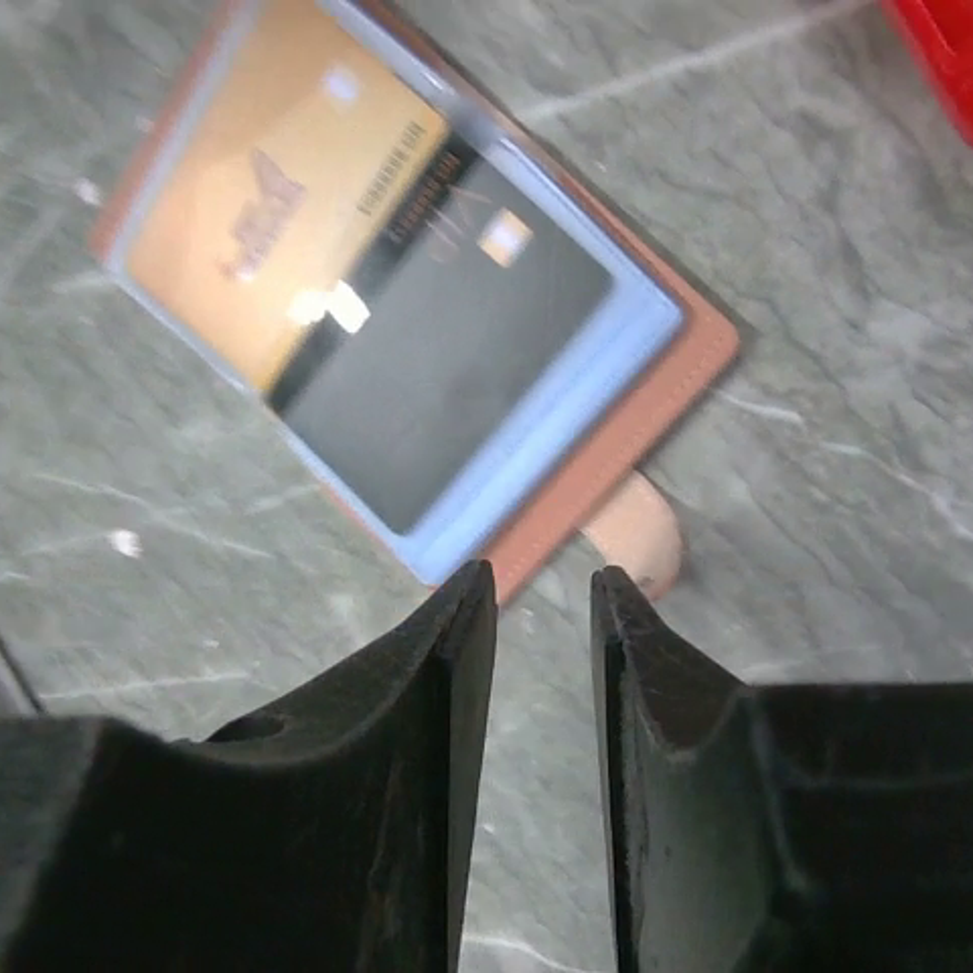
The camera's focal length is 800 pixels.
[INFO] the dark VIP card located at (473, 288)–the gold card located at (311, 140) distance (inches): 2.2
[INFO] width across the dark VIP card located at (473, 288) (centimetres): 5.3
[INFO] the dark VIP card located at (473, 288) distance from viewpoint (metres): 0.188
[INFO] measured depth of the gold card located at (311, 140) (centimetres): 19.3
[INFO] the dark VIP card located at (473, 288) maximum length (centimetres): 8.5
